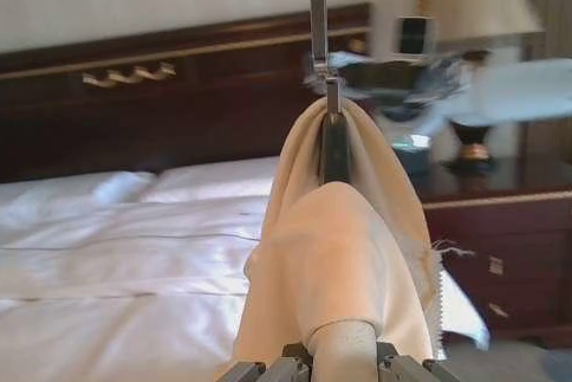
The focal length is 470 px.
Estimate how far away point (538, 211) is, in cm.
143.9
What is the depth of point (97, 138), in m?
1.966
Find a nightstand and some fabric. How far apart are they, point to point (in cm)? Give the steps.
Nightstand: pixel (522, 215), depth ≈ 145.2 cm
Fabric: pixel (26, 204), depth ≈ 171.9 cm
Difference in the image plane ≈ 172.1 cm
Depth difference = 171.9 - 145.2 = 26.7 cm
Straight-line distance = √(difference in the image plane² + depth difference²) = √(172.1² + 26.7²) = 174.2 cm
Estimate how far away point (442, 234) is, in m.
1.497
